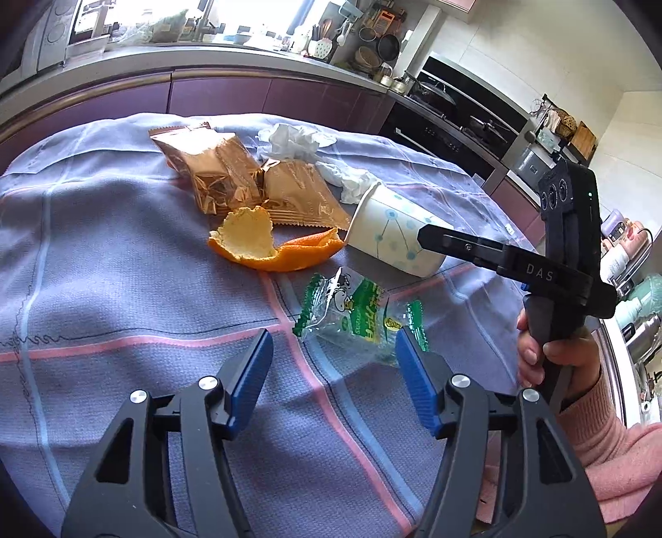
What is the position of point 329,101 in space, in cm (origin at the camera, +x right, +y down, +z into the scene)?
(-1.9, -74.1, 96.9)

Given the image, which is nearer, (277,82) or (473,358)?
(473,358)

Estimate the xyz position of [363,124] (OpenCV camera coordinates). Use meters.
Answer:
(0.182, -0.898, 1.429)

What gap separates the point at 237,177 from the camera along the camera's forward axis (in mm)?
171

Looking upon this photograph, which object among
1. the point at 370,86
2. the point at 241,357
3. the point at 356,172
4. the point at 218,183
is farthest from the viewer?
the point at 370,86

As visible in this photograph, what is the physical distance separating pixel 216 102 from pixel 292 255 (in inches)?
24.67

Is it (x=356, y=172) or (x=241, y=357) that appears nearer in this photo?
(x=241, y=357)

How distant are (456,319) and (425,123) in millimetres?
1570

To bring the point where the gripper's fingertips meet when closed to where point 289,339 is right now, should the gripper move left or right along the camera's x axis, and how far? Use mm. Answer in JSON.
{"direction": "left", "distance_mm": 24}

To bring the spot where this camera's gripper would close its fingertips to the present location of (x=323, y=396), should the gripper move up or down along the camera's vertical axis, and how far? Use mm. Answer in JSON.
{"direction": "down", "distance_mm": 33}

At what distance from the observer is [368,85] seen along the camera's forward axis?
1.11 metres

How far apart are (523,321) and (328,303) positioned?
0.17 m

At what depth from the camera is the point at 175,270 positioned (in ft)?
0.43

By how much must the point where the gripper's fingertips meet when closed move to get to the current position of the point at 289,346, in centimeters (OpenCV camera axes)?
(-2.4, 0.9, 0.4)

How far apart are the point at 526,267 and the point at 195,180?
0.22 m

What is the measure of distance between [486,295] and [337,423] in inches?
8.89

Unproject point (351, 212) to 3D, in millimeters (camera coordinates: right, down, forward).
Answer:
(18, -55, 251)

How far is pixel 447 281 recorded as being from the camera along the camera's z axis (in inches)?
9.39

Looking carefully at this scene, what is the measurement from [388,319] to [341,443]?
0.08 m

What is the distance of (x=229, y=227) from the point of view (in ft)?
0.51

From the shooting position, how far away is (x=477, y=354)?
0.617ft

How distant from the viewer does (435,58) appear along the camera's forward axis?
4.495 ft

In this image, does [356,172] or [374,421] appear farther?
[356,172]

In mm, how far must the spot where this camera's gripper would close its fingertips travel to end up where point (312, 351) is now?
19

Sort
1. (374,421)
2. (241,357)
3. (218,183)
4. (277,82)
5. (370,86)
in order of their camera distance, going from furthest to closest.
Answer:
(370,86)
(277,82)
(218,183)
(374,421)
(241,357)

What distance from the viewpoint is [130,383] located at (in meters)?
0.08

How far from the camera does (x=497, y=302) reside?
25.7 centimetres
